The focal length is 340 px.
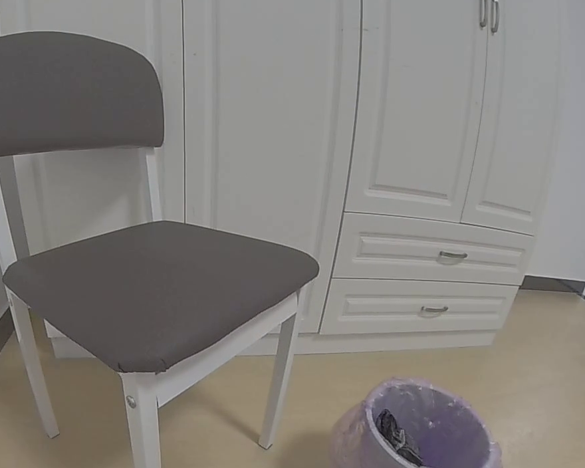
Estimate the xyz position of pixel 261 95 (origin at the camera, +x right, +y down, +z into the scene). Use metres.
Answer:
(-0.055, -0.310, 0.790)

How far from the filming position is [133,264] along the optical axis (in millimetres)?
445

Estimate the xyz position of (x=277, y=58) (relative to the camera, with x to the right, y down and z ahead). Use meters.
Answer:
(-0.013, -0.390, 0.780)

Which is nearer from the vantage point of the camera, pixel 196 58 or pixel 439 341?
pixel 196 58

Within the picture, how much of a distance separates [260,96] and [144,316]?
0.614m

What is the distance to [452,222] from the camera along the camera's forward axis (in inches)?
41.86

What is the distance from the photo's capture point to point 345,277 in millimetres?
999

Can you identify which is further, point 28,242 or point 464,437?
point 28,242

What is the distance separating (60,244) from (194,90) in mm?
475

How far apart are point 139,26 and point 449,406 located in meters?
0.946

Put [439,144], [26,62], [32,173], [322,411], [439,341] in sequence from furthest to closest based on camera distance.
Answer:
[439,341]
[439,144]
[322,411]
[32,173]
[26,62]

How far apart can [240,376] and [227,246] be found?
0.497 m

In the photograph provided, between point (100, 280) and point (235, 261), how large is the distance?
196mm

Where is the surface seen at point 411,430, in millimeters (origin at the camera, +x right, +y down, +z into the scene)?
(239, 335, 581)

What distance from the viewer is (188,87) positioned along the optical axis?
2.398 feet

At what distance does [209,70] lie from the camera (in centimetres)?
73.8

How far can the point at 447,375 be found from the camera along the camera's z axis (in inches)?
42.75

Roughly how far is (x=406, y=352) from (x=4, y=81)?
50.95 inches

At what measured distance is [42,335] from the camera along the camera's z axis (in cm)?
87.4

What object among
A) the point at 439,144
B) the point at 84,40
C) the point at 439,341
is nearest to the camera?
the point at 84,40

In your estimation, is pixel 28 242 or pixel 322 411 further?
pixel 322 411

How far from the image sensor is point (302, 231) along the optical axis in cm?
91.8

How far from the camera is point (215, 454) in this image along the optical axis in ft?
2.027
